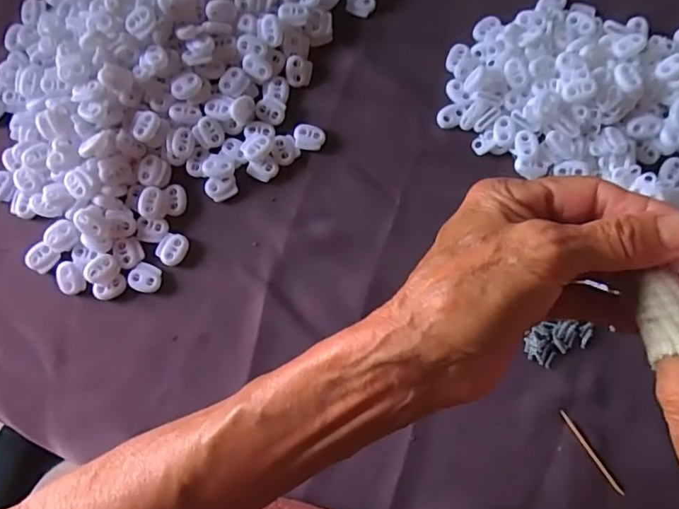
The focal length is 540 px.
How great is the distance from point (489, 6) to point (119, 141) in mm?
287

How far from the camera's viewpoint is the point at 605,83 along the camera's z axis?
1.213 ft

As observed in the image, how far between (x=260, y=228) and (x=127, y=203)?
0.309 feet

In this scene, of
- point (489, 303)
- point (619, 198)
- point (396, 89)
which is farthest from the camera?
point (396, 89)

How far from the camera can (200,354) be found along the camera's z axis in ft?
1.205

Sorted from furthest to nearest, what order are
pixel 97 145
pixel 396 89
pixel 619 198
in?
1. pixel 396 89
2. pixel 97 145
3. pixel 619 198

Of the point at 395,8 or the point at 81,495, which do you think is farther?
the point at 395,8

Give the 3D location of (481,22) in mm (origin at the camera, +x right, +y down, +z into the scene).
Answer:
(105, -172, 400)

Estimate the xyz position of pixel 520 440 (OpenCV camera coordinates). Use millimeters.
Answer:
(116, 119, 354)

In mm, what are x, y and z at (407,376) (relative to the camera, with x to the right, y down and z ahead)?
(25, 45, 203)

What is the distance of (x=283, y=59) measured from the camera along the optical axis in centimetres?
39.2

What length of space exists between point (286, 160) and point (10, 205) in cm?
19.4

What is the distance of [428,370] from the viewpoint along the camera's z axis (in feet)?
0.659

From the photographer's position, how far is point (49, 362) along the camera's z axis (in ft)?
1.196

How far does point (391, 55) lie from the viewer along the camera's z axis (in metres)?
0.403

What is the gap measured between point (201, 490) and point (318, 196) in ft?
0.708

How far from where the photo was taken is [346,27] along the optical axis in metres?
0.404

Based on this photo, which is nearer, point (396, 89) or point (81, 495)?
point (81, 495)

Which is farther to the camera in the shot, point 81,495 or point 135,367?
point 135,367

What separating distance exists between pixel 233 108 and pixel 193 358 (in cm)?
17.4

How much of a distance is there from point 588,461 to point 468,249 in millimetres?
232

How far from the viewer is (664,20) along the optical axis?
39.8 cm

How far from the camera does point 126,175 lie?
37.4cm
